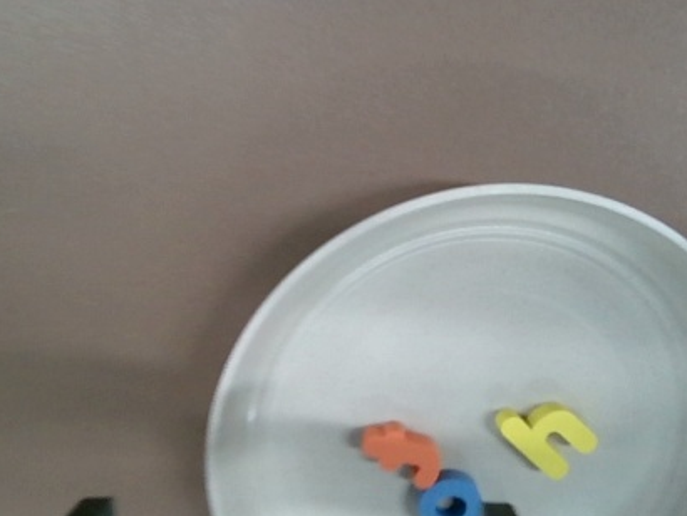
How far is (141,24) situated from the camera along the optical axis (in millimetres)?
215

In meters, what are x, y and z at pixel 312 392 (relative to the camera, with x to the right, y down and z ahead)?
(-0.011, 0.049, 0.232)

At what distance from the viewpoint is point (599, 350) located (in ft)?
0.764

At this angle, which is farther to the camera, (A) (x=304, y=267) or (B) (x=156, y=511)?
(B) (x=156, y=511)

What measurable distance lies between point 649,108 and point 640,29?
0.085 ft

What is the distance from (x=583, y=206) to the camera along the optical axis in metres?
0.207

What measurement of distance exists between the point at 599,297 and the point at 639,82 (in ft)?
0.244

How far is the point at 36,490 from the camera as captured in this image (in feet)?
0.817

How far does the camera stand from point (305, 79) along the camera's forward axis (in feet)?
0.719

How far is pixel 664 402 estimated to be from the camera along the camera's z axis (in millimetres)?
235

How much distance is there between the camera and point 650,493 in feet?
0.797

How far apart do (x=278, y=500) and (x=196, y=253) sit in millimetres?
96

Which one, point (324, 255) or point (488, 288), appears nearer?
point (324, 255)

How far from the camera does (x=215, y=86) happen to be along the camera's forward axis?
8.63 inches

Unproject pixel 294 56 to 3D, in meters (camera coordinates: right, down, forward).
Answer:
(-0.016, -0.067, 0.218)

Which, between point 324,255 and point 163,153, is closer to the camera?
point 324,255

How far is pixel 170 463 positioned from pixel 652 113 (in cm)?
21.7

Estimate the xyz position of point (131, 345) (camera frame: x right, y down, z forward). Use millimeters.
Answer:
(-78, 32, 237)

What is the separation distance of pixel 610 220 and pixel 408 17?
94 mm

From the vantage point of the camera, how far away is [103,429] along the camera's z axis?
0.801 feet

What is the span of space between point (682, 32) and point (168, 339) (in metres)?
0.207

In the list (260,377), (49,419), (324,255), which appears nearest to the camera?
(324,255)

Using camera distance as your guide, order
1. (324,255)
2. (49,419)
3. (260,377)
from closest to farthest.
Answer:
1. (324,255)
2. (260,377)
3. (49,419)
